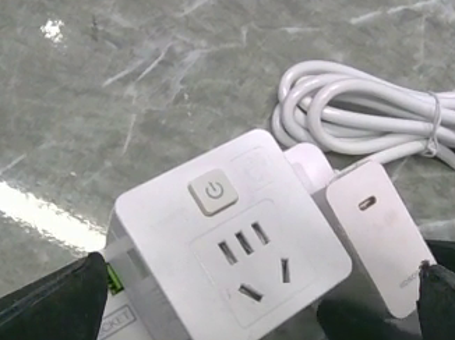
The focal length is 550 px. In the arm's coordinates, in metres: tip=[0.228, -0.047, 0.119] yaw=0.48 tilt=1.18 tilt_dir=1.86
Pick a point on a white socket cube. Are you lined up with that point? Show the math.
White socket cube: pixel (229, 268)
Where the gripper would land if lowered straight down: (237, 281)
Gap right in the image ≈ -0.003 m
Gap up in the image ≈ 0.004 m
Image right, in the arm's axes = (cos(yaw), sin(yaw)) = (cos(0.48), sin(0.48)) = (0.887, 0.462)
Image up, in the arm's axes = (-sin(yaw), cos(yaw)) = (-0.462, 0.887)
Move = gap right × image right + gap up × image up = -0.003 × (0.887, 0.462) + 0.004 × (-0.462, 0.887) = (-0.005, 0.002) m
Target = tip + move = (0.228, -0.047) + (-0.005, 0.002) = (0.223, -0.045) m
Distance to move = √((-0.005)² + 0.002²) = 0.005 m
Lined up (within 0.02 m)? 0.005 < 0.02, so yes
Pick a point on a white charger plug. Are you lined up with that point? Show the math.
White charger plug: pixel (376, 236)
Where the gripper would land if lowered straight down: (237, 281)
Gap right in the image ≈ 0.053 m
Gap up in the image ≈ 0.020 m
Image right, in the arm's axes = (cos(yaw), sin(yaw)) = (cos(0.48), sin(0.48)) = (0.887, 0.462)
Image up, in the arm's axes = (-sin(yaw), cos(yaw)) = (-0.462, 0.887)
Move = gap right × image right + gap up × image up = 0.053 × (0.887, 0.462) + 0.020 × (-0.462, 0.887) = (0.038, 0.042) m
Target = tip + move = (0.228, -0.047) + (0.038, 0.042) = (0.266, -0.005) m
Distance to move = √(0.038² + 0.042²) = 0.057 m
Lined up (within 0.02 m)? 0.057 ≥ 0.02, so no
